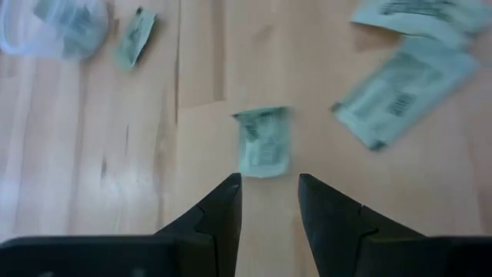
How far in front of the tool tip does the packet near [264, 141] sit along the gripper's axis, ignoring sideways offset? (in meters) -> 0.051 meters
